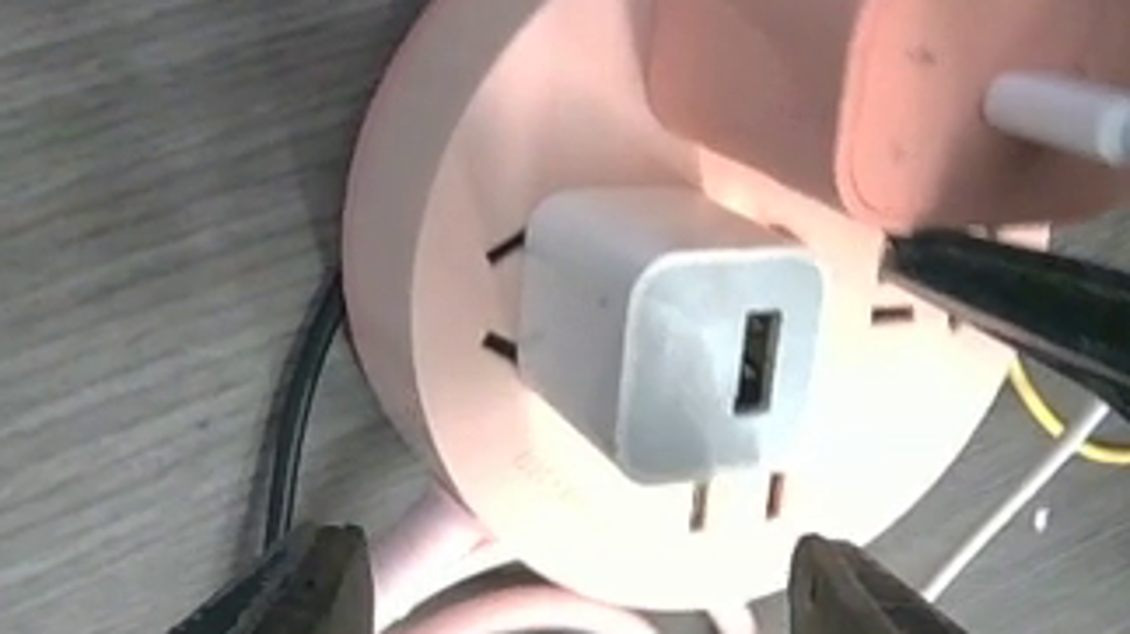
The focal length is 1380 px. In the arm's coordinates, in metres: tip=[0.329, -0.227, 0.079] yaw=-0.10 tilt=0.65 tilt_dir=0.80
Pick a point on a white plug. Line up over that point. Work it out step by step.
White plug: pixel (669, 317)
Spot straight below the gripper: (478, 450)
Offset right in the picture ~ 0.012 m
Offset up in the picture ~ 0.025 m
Picture right, in the arm's axes = (cos(yaw), sin(yaw)) = (cos(-0.10), sin(-0.10)) = (0.995, -0.100)
Picture up, in the arm's axes = (-sin(yaw), cos(yaw)) = (0.100, 0.995)
Move = offset right * picture right + offset up * picture up = 0.012 * (0.995, -0.100) + 0.025 * (0.100, 0.995) = (0.014, 0.024) m
New position = tip + move = (0.329, -0.227) + (0.014, 0.024) = (0.343, -0.203) m
Distance to move = sqrt(0.014**2 + 0.024**2) = 0.028 m
Lined up before moving (within 0.02 m)? 0.028 >= 0.02, so no
